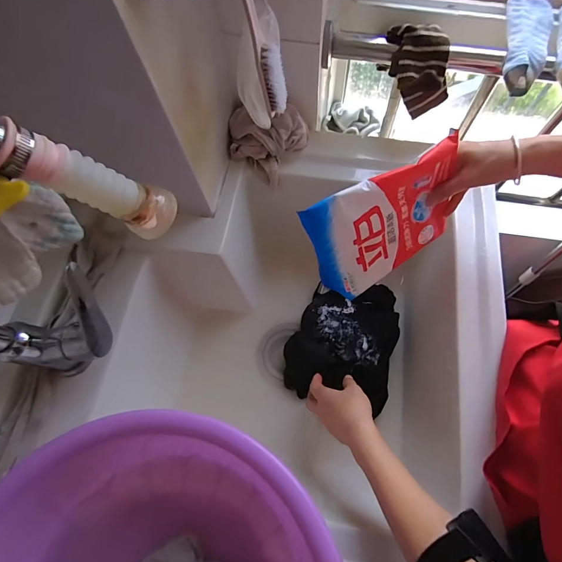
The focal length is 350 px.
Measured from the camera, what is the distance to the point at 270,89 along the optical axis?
345 millimetres

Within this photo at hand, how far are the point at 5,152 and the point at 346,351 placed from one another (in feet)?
1.687

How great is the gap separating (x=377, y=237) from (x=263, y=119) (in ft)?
0.636

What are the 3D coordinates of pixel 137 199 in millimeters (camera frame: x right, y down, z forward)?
(-103, -60, 259)

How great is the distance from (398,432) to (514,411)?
23.4cm

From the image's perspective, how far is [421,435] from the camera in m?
0.532

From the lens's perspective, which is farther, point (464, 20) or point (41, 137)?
point (464, 20)

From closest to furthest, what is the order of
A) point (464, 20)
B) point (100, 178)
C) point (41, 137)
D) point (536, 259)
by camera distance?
point (41, 137) → point (100, 178) → point (464, 20) → point (536, 259)

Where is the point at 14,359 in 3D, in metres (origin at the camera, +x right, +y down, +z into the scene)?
(-0.268, 0.078, 0.384)

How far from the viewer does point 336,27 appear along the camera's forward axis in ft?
1.669

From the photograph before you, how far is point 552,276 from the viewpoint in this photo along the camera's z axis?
2.995 feet

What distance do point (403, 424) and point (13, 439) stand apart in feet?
1.671

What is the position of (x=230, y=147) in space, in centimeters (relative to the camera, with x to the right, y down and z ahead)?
(-7.4, -20.6, 52.9)

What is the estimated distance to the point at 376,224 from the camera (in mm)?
392

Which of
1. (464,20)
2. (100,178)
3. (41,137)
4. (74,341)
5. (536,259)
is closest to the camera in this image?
(41,137)

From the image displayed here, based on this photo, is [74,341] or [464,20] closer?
[74,341]

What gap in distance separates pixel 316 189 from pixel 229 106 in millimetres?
183

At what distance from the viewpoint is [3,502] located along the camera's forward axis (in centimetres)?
34.0

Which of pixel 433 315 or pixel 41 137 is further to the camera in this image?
pixel 433 315

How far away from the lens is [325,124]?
0.686 meters

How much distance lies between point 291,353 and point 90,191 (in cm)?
42.1

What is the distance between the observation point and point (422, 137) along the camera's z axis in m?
1.049

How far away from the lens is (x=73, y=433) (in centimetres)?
33.4
